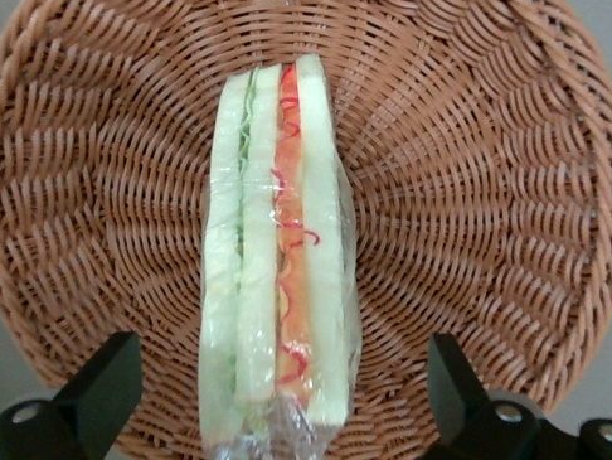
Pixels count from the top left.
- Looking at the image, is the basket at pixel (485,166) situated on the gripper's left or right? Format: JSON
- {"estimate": "right"}
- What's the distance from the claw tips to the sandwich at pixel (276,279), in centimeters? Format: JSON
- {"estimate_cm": 2.1}
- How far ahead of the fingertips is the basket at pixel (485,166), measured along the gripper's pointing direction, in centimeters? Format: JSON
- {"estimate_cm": 8.7}
